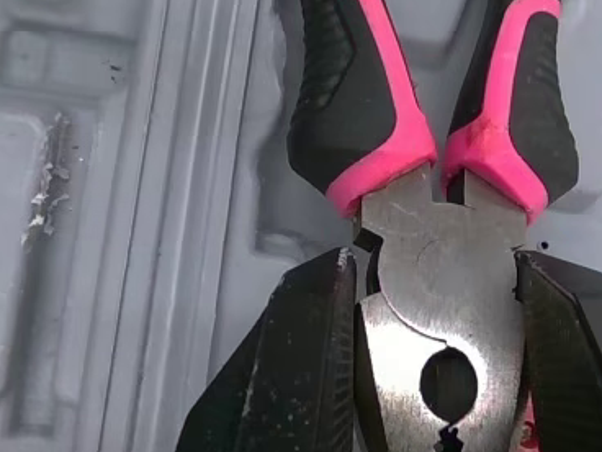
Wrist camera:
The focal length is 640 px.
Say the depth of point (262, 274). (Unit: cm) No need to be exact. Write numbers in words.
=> Twelve centimetres
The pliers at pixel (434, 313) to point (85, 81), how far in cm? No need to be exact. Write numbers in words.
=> Eight centimetres
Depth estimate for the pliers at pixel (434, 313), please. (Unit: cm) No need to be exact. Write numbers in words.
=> Nine centimetres
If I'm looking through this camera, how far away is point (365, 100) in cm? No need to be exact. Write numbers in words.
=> Ten centimetres
